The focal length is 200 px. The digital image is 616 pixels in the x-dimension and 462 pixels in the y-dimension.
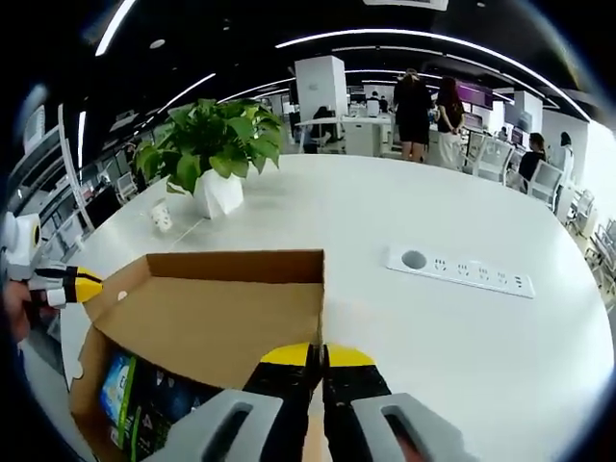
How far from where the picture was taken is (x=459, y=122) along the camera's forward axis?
161.5 centimetres

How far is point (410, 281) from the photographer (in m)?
0.265

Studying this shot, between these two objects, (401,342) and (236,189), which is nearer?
(401,342)

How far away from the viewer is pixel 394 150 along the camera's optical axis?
2390 millimetres

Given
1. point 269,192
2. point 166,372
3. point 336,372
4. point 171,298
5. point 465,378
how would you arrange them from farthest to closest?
point 269,192, point 171,298, point 465,378, point 166,372, point 336,372

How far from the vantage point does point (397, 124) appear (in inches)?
78.66

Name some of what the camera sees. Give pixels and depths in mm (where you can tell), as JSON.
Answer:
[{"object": "table", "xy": [462, 367], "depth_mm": 155}, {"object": "raised lid", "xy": [222, 318], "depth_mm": 182}, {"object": "white power strip", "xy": [462, 270], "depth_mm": 263}, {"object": "packs", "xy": [145, 395]}]

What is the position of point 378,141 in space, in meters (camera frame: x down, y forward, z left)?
(-1.625, 2.704, -0.956)

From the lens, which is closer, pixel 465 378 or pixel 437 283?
pixel 465 378

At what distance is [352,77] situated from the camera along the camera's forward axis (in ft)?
14.148

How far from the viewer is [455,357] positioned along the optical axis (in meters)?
0.167

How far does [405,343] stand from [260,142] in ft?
1.426

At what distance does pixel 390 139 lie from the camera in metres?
2.493

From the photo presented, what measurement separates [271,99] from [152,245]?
586.3 centimetres

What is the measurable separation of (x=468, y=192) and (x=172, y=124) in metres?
0.770

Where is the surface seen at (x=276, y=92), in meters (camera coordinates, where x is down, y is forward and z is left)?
(-4.291, 4.340, 1.085)

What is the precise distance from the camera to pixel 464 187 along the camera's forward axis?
51.2cm

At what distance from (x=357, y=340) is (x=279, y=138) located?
43.1 centimetres
